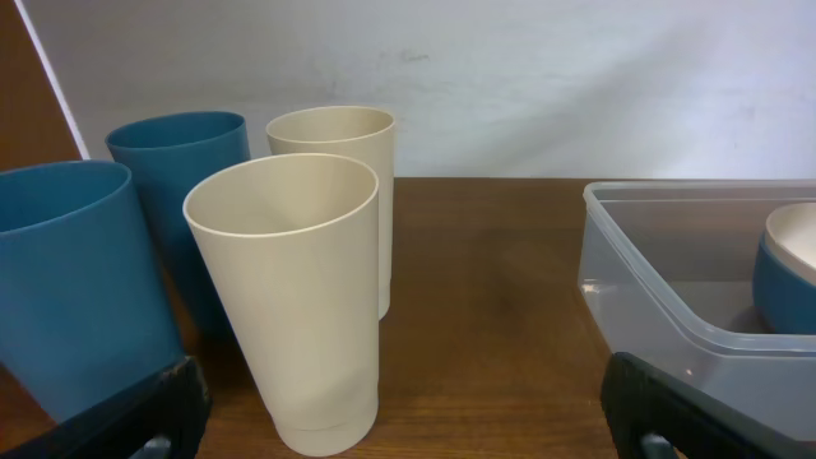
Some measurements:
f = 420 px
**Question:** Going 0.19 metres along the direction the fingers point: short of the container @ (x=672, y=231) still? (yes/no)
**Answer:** yes

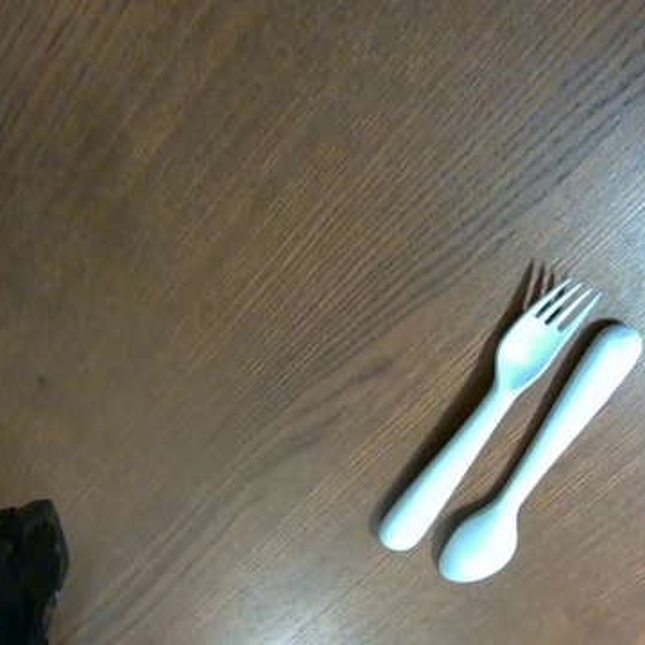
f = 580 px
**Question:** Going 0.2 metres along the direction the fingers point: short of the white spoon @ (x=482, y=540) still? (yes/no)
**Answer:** no

